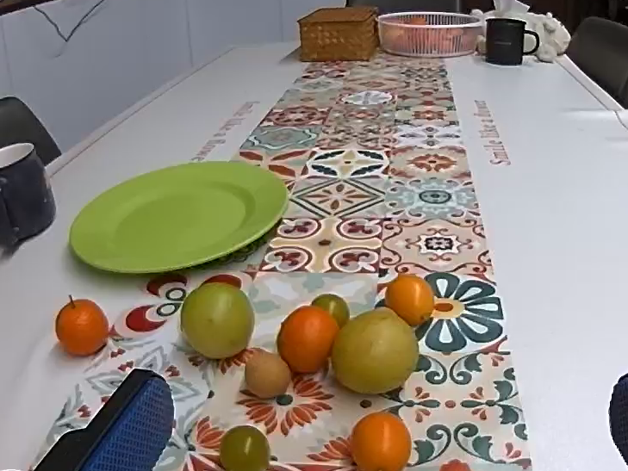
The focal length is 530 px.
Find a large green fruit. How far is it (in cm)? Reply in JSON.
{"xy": [376, 346], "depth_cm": 29.1}
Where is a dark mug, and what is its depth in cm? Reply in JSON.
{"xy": [13, 191], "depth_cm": 43.9}
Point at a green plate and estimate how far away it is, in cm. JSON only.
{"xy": [190, 214], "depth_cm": 50.0}
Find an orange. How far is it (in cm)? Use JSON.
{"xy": [382, 443], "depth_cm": 24.8}
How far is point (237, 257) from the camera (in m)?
0.444
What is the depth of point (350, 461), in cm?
26.4
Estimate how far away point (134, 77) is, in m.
1.674
